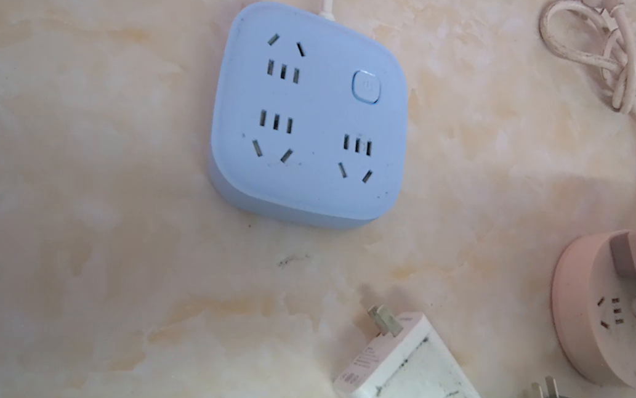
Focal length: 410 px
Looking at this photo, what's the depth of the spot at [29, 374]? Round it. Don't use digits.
Eighteen centimetres.
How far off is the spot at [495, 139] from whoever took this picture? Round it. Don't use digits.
Twenty-eight centimetres.
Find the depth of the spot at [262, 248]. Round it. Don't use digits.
Twenty-two centimetres.
